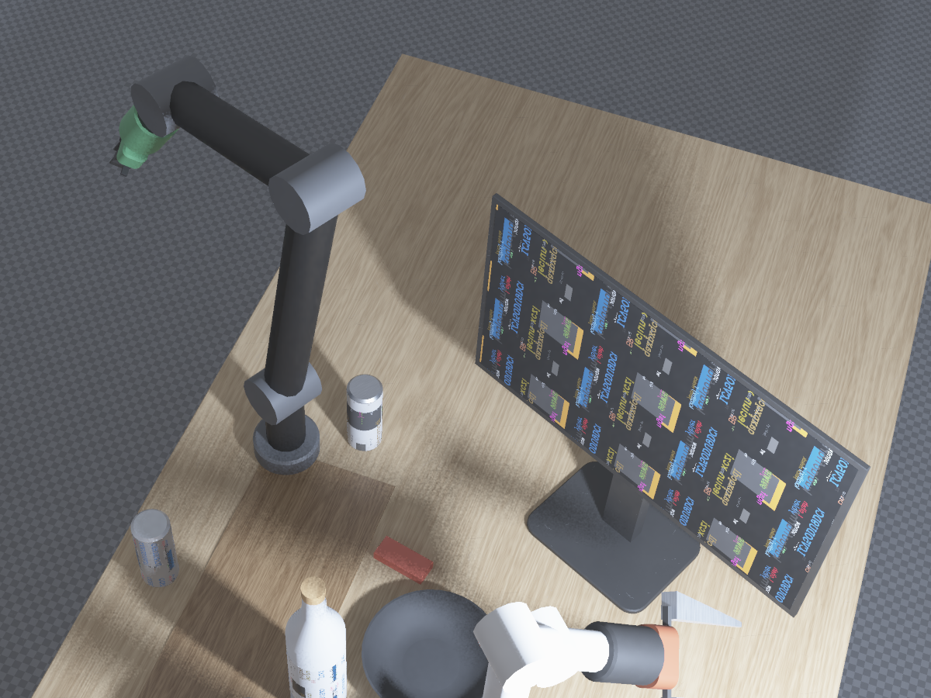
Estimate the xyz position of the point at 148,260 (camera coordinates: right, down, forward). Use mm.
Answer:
(-784, -218, 3692)

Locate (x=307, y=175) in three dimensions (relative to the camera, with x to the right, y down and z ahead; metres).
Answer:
(-0.177, -0.195, 1.675)

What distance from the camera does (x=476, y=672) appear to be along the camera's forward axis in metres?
2.051

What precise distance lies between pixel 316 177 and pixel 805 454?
2.144 feet

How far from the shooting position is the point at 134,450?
3.353 meters

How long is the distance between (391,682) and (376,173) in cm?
96.9

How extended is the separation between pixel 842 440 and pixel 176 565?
103.8 cm

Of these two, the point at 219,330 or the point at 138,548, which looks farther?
the point at 219,330

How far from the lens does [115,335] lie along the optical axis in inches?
139.62

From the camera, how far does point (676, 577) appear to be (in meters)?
2.166

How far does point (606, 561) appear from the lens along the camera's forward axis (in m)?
2.169

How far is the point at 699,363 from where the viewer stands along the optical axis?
5.900 ft

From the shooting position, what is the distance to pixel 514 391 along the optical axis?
2160 mm

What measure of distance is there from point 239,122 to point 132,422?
1.736 meters

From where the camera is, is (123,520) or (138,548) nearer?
(138,548)

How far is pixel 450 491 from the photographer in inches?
88.13

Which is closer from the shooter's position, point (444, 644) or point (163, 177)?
point (444, 644)
